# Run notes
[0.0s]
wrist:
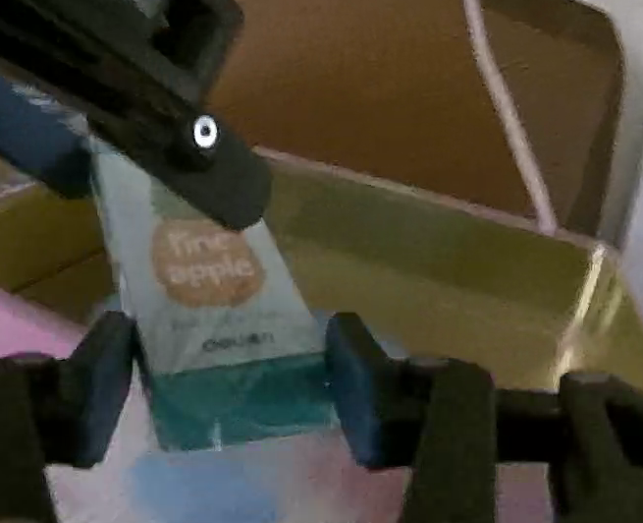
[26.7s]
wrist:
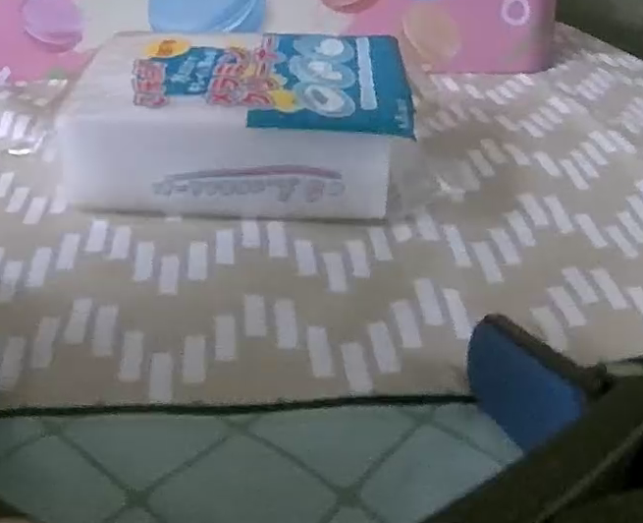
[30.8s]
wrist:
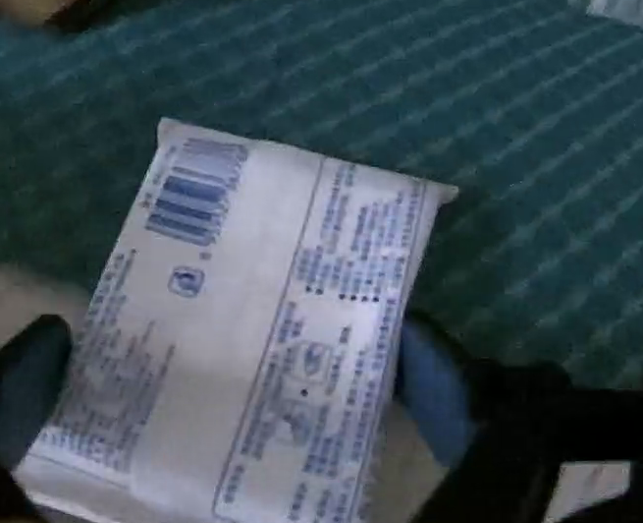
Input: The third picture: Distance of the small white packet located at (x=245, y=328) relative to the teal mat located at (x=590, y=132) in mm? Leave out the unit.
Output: 126
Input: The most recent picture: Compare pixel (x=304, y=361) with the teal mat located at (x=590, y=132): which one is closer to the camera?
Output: pixel (x=304, y=361)
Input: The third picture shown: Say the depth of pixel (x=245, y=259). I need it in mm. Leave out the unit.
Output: 138
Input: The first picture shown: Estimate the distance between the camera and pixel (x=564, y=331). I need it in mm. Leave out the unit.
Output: 448
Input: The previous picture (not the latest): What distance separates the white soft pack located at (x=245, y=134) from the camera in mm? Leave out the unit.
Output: 172
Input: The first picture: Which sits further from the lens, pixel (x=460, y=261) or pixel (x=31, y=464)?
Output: pixel (x=460, y=261)
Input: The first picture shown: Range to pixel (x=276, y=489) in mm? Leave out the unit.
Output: 196
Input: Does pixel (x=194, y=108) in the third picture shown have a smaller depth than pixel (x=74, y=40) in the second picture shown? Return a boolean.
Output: True
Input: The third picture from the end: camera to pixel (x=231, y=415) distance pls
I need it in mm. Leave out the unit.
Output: 125
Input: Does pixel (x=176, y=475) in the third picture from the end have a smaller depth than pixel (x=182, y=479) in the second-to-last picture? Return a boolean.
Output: False
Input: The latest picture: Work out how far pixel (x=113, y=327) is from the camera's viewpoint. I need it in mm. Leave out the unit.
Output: 132
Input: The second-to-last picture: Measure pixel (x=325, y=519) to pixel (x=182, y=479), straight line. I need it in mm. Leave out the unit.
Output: 26
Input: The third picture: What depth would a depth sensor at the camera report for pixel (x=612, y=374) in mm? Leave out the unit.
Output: 162
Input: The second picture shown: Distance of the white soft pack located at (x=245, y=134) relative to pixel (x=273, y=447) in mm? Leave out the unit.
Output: 78
